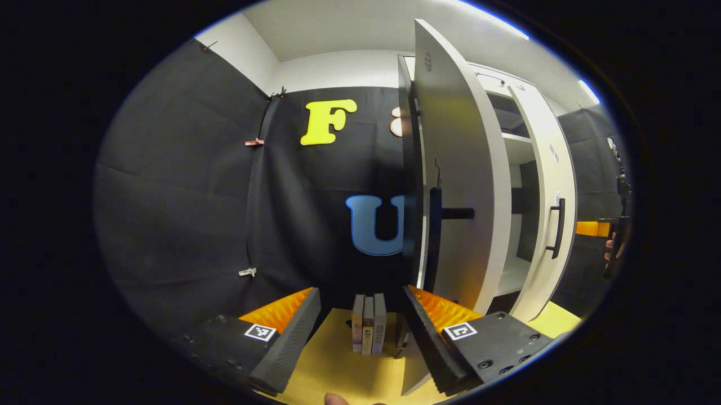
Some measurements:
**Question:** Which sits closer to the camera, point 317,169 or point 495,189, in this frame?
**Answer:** point 495,189

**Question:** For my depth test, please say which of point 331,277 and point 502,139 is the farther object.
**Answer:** point 331,277

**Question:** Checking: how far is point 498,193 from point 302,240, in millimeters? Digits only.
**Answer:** 835

